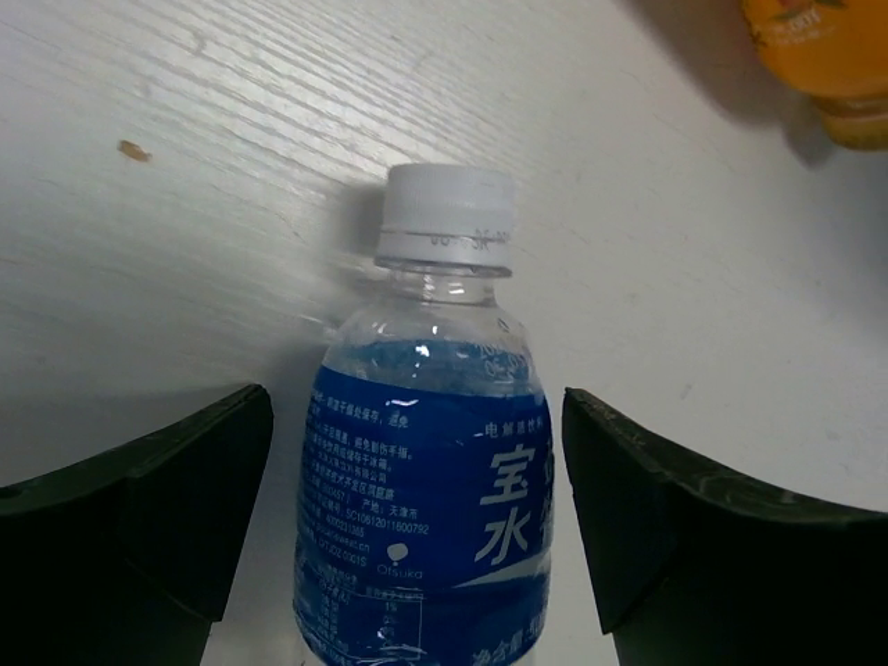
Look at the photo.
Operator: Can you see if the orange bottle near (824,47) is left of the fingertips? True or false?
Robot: False.
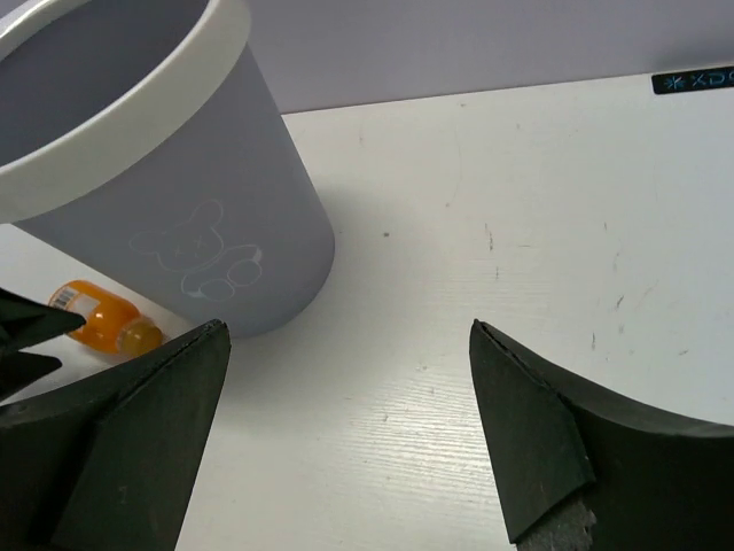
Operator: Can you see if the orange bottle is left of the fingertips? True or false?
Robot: True.
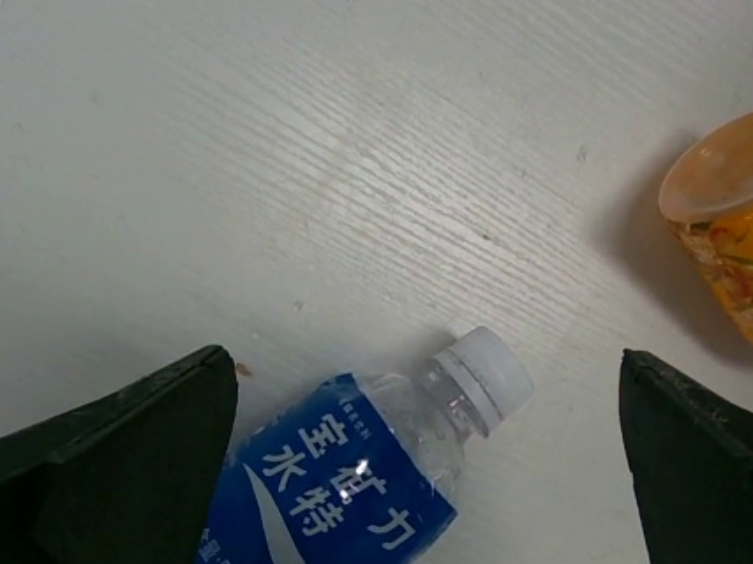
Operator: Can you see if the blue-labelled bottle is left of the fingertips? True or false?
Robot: True.
